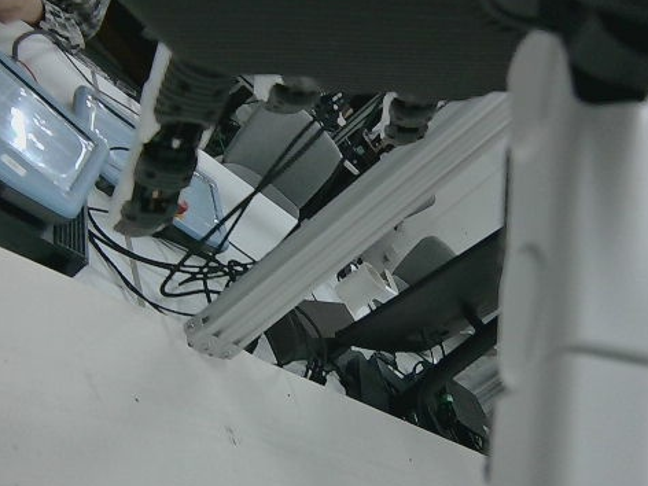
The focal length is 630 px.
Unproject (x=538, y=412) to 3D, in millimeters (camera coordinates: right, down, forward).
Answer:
(24, 19, 69)

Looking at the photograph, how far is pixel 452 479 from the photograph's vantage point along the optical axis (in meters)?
1.109

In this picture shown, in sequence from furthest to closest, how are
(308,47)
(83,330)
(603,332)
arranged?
(83,330) → (308,47) → (603,332)

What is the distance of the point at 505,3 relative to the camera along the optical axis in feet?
0.252

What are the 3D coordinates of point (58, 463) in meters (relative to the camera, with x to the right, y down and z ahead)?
(-0.192, 0.160, 0.468)

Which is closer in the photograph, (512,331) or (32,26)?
(512,331)

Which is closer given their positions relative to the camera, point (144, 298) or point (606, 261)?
point (606, 261)

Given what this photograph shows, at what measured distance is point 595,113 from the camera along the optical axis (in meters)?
0.072

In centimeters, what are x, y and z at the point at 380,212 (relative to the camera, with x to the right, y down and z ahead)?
(5.8, -3.2, 64.8)

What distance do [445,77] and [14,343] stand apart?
499 mm

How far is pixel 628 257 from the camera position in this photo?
69 millimetres

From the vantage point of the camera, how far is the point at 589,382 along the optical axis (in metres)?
0.067

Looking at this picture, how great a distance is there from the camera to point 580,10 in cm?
6.8

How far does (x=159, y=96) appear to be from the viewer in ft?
0.539

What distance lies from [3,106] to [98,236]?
7.76 inches

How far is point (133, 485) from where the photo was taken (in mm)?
511

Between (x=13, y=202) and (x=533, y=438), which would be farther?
(x=13, y=202)

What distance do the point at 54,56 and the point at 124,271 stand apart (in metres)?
0.493

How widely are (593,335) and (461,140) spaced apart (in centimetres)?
56.0

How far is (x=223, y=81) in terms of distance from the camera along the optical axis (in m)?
0.157

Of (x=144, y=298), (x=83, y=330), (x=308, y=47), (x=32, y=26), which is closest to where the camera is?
(x=308, y=47)

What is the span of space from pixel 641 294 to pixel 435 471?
1078 millimetres

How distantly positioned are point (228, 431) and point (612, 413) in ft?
2.087
